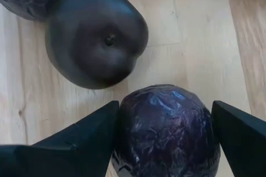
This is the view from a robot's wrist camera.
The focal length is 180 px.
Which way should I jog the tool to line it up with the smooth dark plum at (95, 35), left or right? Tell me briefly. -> Left for the smooth dark plum at (95, 35).
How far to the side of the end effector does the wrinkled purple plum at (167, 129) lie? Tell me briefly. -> Looks like 0.3 centimetres to the left.
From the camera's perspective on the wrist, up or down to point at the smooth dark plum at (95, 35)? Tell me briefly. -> Up in the wrist-cam view.
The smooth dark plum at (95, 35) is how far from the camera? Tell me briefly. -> 8.7 centimetres from the camera.
